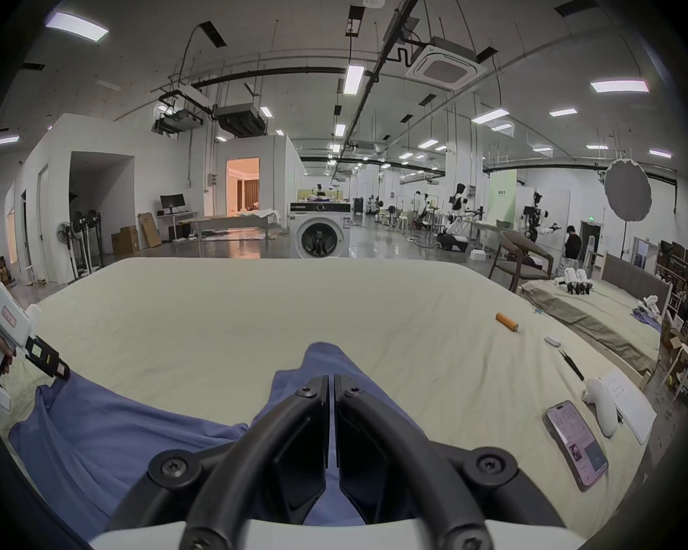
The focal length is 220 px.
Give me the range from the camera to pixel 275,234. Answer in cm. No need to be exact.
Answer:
542 cm
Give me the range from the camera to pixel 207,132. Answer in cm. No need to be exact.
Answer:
488 cm
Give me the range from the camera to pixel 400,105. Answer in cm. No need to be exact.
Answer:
689 cm
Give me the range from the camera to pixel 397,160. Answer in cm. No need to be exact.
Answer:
782 cm
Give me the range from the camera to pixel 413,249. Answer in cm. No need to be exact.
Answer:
452 cm
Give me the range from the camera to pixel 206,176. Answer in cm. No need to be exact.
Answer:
543 cm
